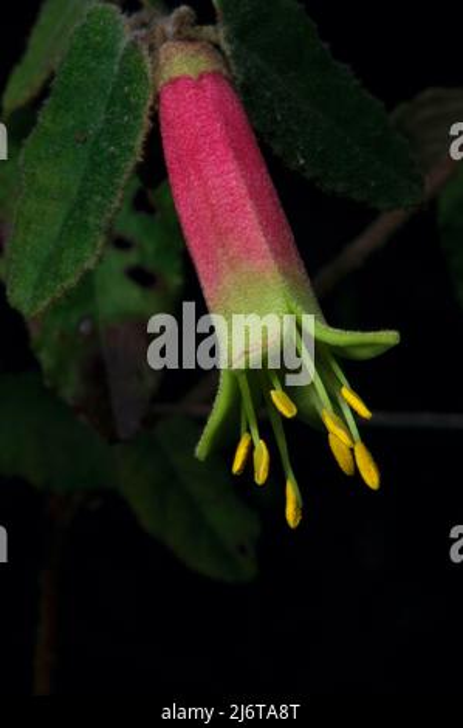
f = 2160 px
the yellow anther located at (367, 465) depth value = 6 inches
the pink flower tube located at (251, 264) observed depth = 6 inches
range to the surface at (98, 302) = 8 inches
